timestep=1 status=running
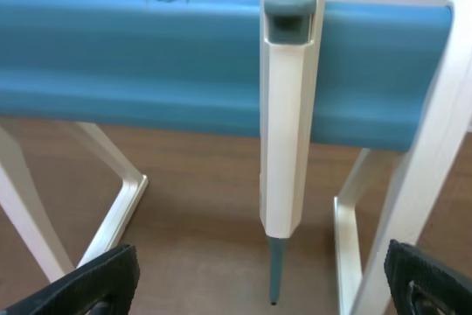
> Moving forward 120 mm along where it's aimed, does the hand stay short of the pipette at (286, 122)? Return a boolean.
False
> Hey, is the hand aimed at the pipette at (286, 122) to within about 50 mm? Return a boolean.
True
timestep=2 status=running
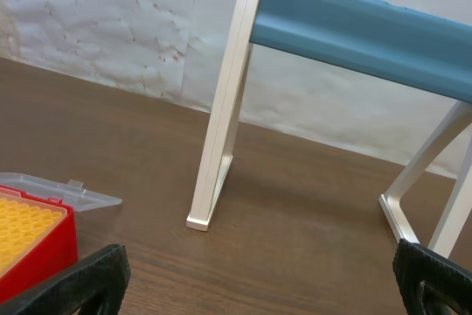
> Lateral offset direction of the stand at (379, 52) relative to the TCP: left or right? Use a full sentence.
Relative to my fingers, the stand at (379, 52) is on my right.
